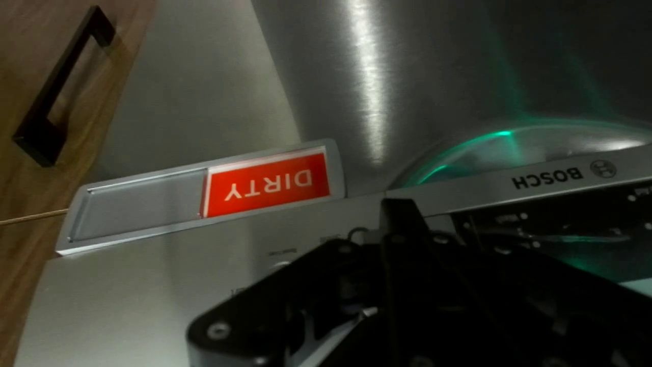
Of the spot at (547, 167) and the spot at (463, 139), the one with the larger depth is the spot at (463, 139).
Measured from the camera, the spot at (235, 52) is 34.5cm away.
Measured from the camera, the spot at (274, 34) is 35.5cm away.
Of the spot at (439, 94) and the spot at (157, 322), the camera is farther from the spot at (439, 94).
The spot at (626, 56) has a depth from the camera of 26.6cm.
